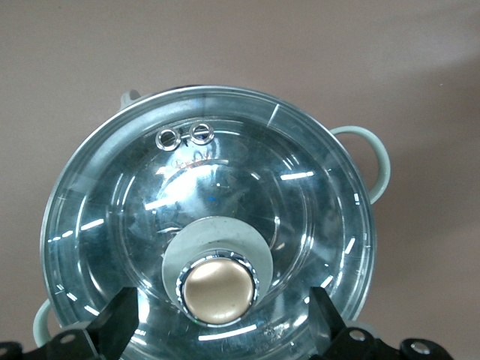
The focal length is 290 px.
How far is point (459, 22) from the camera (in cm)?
35.2
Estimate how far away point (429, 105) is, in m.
0.359
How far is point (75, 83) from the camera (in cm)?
31.4
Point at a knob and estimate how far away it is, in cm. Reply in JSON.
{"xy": [217, 292], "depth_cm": 15.9}
